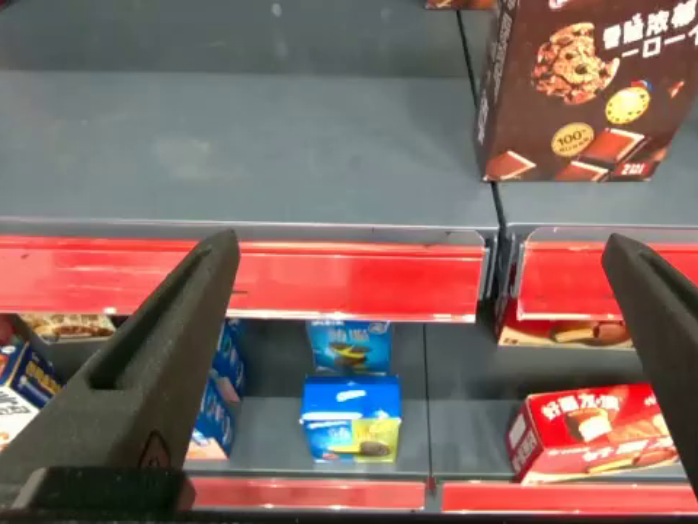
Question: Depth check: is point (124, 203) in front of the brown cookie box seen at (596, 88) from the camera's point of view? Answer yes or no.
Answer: No.

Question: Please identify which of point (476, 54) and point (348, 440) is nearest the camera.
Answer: point (476, 54)

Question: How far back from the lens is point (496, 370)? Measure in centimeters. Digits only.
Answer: 61.3

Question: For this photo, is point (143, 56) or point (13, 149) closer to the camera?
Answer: point (13, 149)

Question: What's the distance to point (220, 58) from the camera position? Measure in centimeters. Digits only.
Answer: 34.2

